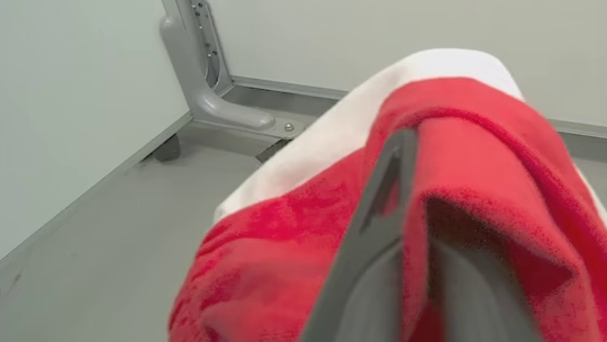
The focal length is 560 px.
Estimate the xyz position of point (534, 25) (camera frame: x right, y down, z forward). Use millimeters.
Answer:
(310, -194, 690)

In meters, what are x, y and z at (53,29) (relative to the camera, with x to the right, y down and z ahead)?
(-0.310, -0.179, 0.734)

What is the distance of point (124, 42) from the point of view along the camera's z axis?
82.0 centimetres

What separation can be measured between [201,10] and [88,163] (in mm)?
323

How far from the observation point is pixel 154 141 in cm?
91.5

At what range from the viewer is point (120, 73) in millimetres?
832

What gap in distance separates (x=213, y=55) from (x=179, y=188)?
25.0 cm

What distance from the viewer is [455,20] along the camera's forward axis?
74.7cm

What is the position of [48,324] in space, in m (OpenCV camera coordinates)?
(-0.308, 0.186, 0.766)

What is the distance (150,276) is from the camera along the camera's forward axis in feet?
2.613

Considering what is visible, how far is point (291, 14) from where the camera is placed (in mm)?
893

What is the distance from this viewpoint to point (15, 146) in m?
0.740

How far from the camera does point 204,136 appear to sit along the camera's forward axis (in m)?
1.031

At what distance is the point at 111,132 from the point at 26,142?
12.1 centimetres

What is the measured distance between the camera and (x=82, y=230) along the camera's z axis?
2.950 feet
